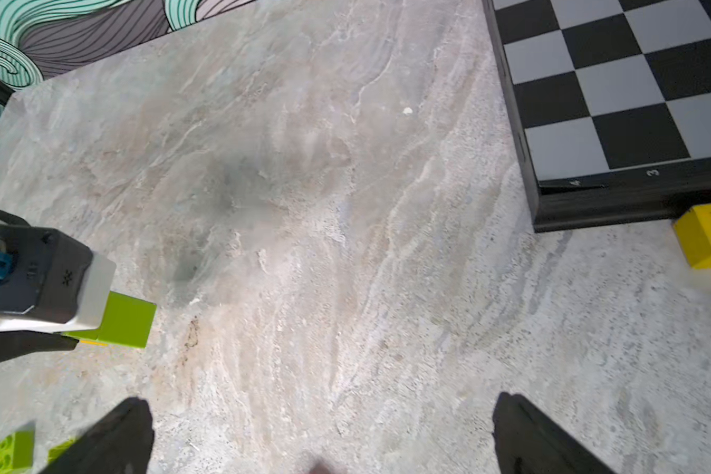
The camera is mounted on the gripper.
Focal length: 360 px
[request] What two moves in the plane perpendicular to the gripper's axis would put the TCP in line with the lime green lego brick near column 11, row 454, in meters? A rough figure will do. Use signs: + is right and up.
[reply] [-0.29, -0.25]
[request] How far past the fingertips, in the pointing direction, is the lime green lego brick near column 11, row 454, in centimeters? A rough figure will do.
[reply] 14
